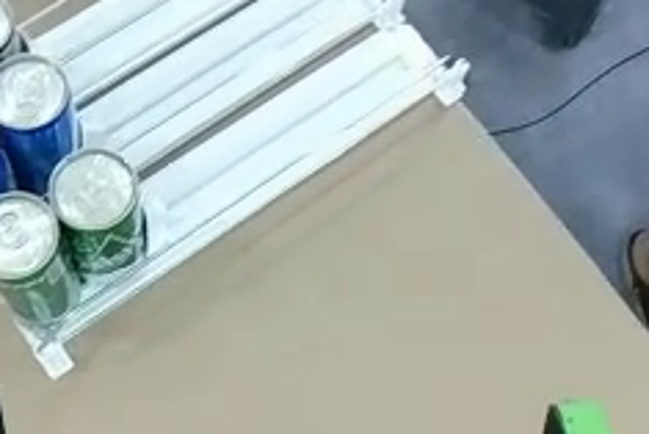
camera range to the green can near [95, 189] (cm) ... 57.7
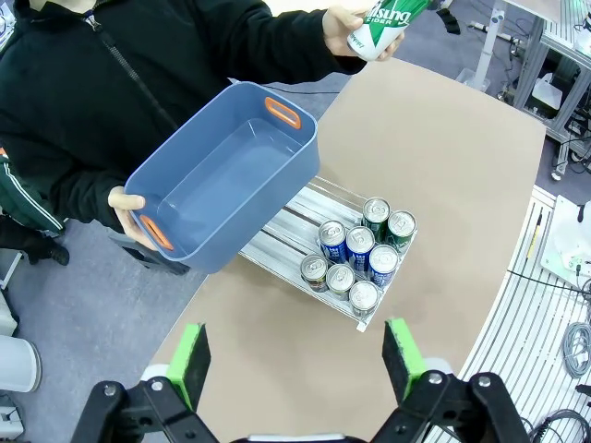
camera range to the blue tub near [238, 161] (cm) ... 57.1
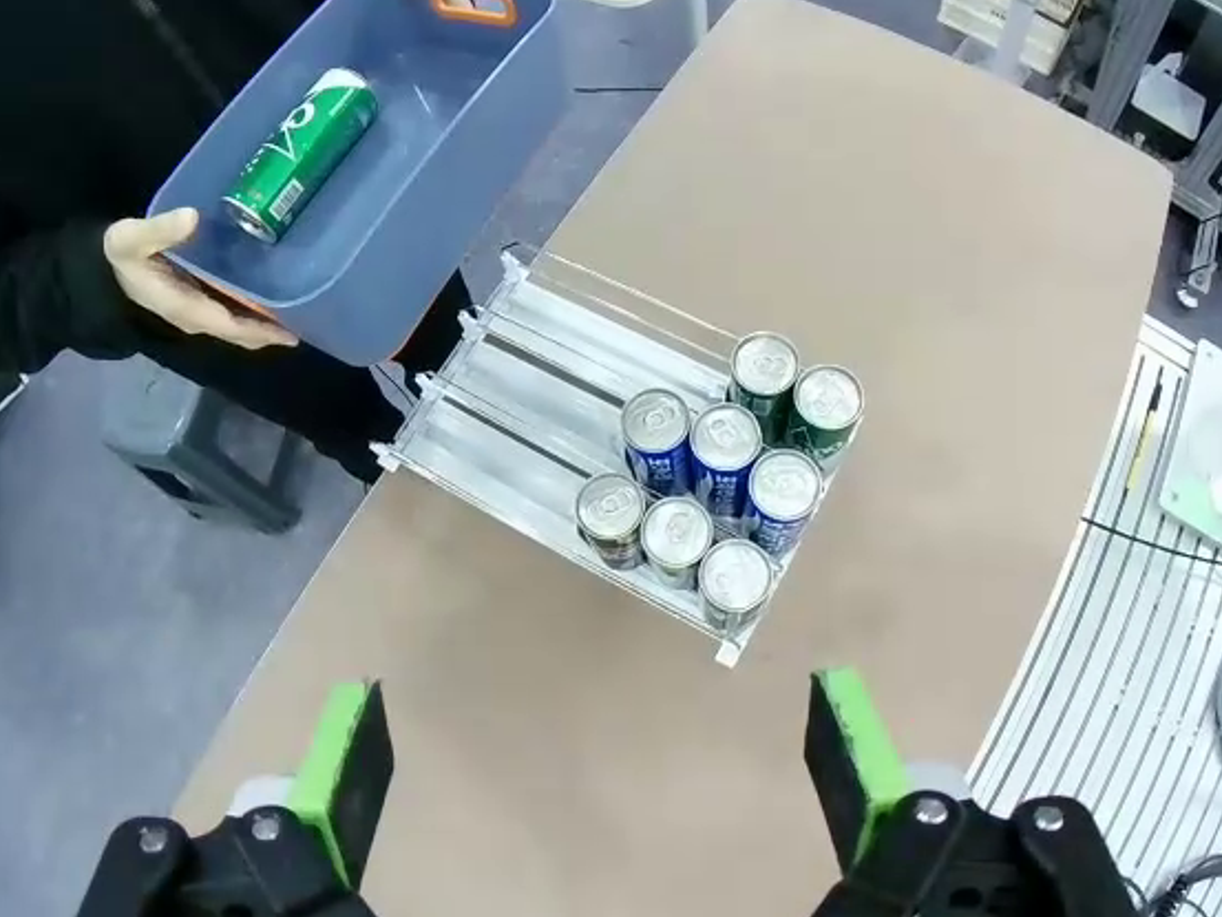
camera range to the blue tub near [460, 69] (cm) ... 56.0
